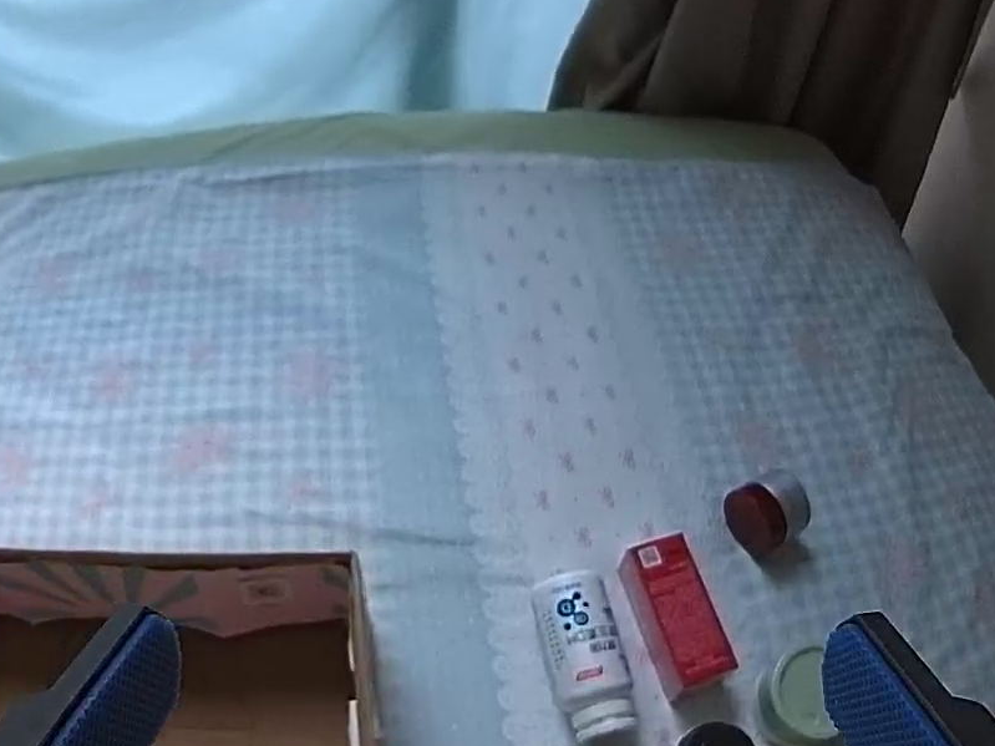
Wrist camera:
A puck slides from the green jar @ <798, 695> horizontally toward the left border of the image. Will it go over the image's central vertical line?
Yes.
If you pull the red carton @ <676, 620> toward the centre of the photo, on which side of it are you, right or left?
Left.
